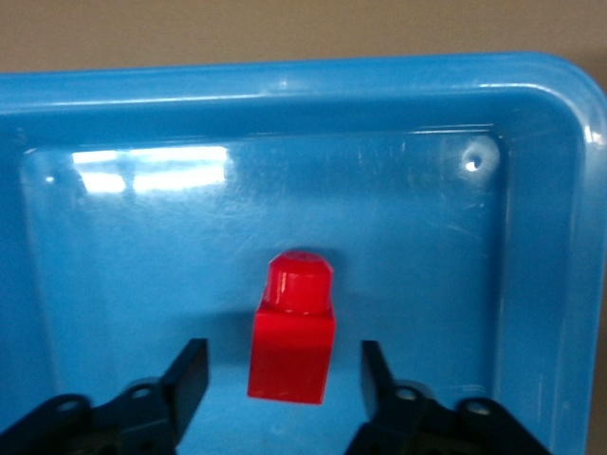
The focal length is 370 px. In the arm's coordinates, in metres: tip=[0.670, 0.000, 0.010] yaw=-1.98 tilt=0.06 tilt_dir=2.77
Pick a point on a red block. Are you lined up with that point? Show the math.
Red block: pixel (294, 329)
Spot straight below the gripper: (283, 370)
Gap right in the image ≈ 0.006 m
Gap up in the image ≈ 0.027 m
Image right, in the arm's axes = (cos(yaw), sin(yaw)) = (cos(-1.98), sin(-1.98)) = (-0.398, -0.917)
Image up, in the arm's axes = (-sin(yaw), cos(yaw)) = (0.917, -0.398)
Move = gap right × image right + gap up × image up = 0.006 × (-0.398, -0.917) + 0.027 × (0.917, -0.398) = (0.022, -0.016) m
Target = tip + move = (0.670, 0.000) + (0.022, -0.016) = (0.692, -0.016) m
Distance to move = √(0.022² + (-0.016)²) = 0.027 m
Lined up (within 0.02 m)? 0.027 ≥ 0.02, so no
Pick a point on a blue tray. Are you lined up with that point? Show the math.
Blue tray: pixel (446, 177)
Spot straight below the gripper: (283, 370)
Gap right in the image ≈ 0.073 m
Gap up in the image ≈ 0.084 m
Image right, in the arm's axes = (cos(yaw), sin(yaw)) = (cos(-1.98), sin(-1.98)) = (-0.398, -0.917)
Image up, in the arm's axes = (-sin(yaw), cos(yaw)) = (0.917, -0.398)
Move = gap right × image right + gap up × image up = 0.073 × (-0.398, -0.917) + 0.084 × (0.917, -0.398) = (0.048, -0.100) m
Target = tip + move = (0.670, 0.000) + (0.048, -0.100) = (0.718, -0.100) m
Distance to move = √(0.048² + (-0.100)²) = 0.111 m
Lined up (within 0.02 m)? 0.111 ≥ 0.02, so no
